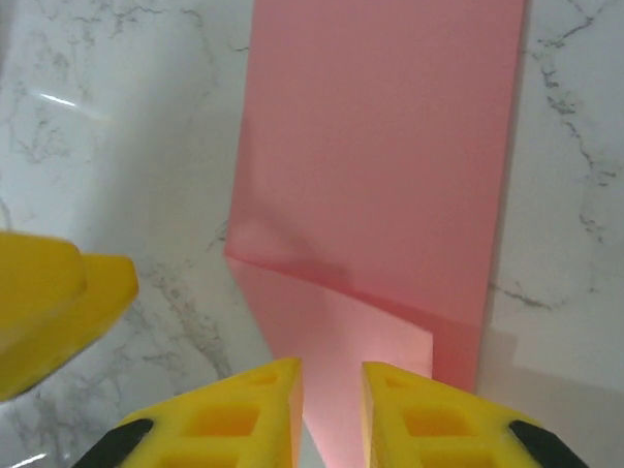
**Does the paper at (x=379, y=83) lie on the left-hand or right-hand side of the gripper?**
right

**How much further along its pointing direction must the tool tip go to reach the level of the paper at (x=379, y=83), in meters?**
roughly 0.060 meters

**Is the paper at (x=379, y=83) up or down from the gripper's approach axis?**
up

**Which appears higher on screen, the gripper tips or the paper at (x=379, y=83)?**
the paper at (x=379, y=83)

